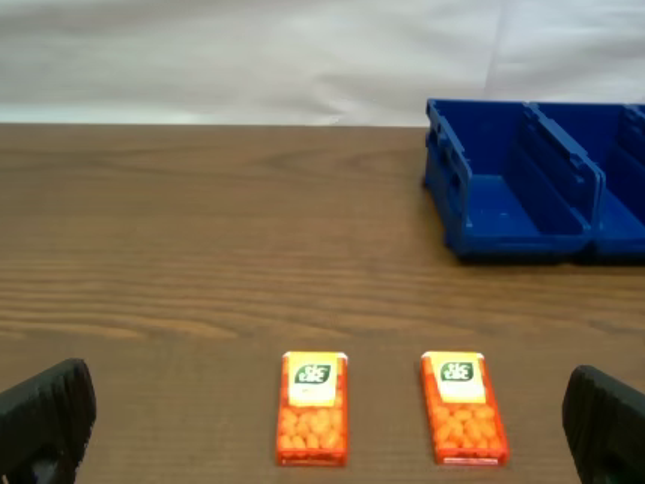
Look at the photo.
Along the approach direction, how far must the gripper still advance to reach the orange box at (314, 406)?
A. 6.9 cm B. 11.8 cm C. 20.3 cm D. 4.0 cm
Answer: B
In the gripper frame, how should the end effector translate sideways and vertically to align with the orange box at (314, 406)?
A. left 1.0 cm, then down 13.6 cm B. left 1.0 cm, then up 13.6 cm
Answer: A
